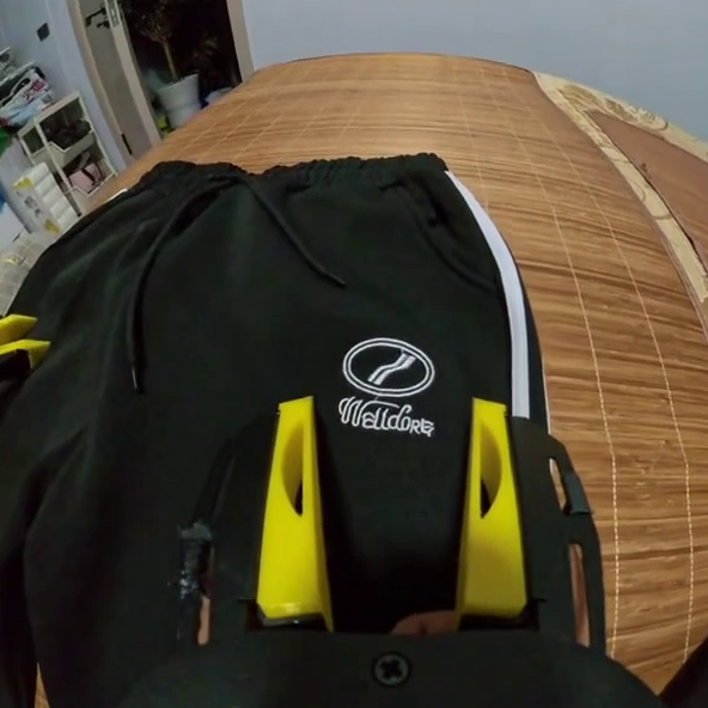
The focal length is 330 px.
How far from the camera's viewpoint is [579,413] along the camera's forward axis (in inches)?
7.79

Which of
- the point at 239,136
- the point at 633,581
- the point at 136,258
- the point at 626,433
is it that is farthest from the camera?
the point at 239,136

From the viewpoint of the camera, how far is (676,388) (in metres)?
0.196

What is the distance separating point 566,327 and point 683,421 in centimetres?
12.9

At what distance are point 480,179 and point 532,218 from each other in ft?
0.303

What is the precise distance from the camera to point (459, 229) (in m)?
0.248

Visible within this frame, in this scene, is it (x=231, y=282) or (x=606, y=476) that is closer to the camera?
(x=606, y=476)

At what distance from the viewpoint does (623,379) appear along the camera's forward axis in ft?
0.681

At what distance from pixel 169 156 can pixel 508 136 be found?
0.610m

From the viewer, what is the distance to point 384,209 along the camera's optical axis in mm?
277

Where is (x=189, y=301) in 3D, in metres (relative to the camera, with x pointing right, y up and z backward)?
(-0.125, 0.043, -0.243)

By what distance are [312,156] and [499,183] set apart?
10.12 inches

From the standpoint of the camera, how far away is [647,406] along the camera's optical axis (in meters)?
0.192

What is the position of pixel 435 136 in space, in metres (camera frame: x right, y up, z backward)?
(0.114, 0.344, -0.463)

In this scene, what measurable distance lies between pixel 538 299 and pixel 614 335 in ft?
0.242

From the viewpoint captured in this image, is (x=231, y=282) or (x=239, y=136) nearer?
(x=231, y=282)

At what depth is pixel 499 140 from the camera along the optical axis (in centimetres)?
45.5

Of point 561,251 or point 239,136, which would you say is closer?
point 561,251

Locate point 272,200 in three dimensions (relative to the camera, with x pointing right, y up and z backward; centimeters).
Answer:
(-7.8, 14.4, -29.8)

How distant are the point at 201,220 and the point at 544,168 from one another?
443 mm

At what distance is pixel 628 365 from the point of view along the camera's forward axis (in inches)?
8.43

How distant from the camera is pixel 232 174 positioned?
342 mm

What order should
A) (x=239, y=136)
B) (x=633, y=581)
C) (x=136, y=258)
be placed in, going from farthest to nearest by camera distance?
(x=239, y=136) → (x=136, y=258) → (x=633, y=581)
